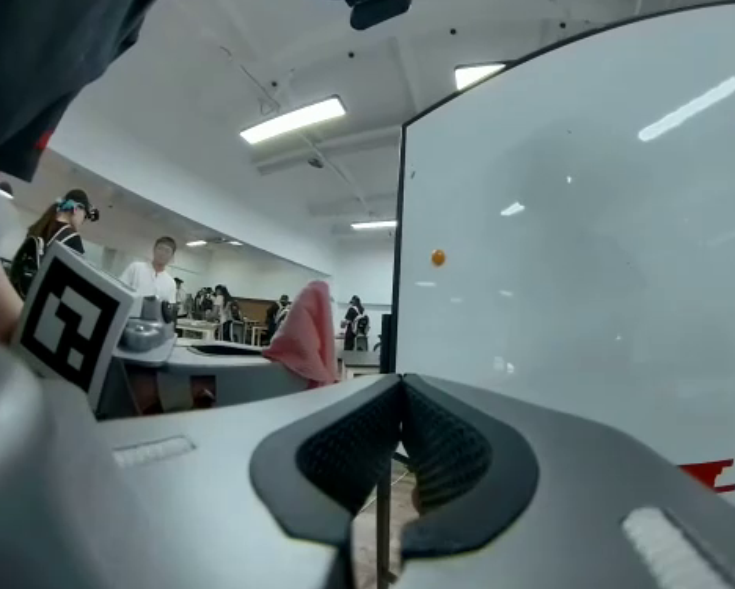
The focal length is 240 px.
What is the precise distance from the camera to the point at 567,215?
0.895 ft

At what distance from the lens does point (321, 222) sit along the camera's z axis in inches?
201.88

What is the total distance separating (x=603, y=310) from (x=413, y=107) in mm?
3060

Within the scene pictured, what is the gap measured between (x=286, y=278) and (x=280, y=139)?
2.961 m

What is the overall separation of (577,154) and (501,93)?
252mm

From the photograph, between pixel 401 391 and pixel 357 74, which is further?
pixel 357 74

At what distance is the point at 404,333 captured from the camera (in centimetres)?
51.4

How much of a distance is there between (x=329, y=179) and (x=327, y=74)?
6.258 ft

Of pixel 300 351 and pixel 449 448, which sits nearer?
pixel 449 448

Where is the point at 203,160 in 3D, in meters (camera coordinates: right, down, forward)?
(-2.455, -1.810, 2.819)

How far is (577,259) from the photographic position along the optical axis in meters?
0.262

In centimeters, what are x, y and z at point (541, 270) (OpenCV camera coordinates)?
(26.5, -2.9, 30.5)

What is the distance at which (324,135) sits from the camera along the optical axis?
2.914 m

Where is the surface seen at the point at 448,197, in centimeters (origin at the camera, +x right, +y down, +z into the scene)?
(17.1, -20.7, 45.7)

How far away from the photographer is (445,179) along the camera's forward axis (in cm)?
46.7

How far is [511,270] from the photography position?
13.54 inches

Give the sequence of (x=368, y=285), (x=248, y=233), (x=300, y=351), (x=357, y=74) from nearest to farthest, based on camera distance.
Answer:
(x=300, y=351) → (x=357, y=74) → (x=248, y=233) → (x=368, y=285)

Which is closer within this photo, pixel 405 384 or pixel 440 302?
pixel 405 384

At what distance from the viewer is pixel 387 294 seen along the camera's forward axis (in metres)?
4.896

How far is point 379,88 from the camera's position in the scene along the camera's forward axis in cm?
209.7

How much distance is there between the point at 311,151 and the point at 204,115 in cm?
167.1

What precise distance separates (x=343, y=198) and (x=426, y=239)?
429.3 centimetres

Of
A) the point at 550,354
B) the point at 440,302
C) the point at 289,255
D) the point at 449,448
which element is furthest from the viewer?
the point at 289,255
